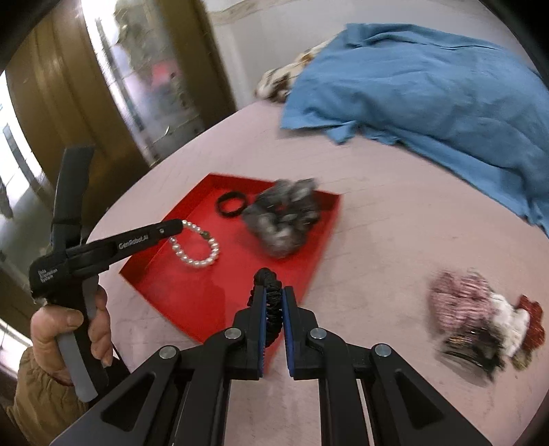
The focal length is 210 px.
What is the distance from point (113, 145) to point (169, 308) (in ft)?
2.677

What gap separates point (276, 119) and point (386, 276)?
1.714 ft

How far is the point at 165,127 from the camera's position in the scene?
800 millimetres

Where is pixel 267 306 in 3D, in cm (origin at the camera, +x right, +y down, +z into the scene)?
(-0.2, 4.0, 11.5)

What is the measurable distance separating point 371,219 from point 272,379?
237mm

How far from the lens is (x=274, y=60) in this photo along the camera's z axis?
0.746 metres

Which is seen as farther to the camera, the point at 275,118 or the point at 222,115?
the point at 222,115

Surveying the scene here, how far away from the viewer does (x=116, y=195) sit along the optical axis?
742 millimetres

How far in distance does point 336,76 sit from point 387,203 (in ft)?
1.270

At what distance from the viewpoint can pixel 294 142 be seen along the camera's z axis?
0.446 metres

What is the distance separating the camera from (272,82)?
0.587 m

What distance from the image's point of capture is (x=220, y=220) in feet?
1.035

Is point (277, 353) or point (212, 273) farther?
point (212, 273)

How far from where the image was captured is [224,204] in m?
0.339

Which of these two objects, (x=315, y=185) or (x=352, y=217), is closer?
(x=315, y=185)

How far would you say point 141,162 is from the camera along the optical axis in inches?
30.57

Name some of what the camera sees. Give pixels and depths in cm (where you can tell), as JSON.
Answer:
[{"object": "hair tie", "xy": [231, 203]}, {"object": "bed", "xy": [377, 240], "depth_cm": 24.9}, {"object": "shirt", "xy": [429, 89]}]

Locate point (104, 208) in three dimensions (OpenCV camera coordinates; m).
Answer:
(-0.738, -0.128, 0.717)
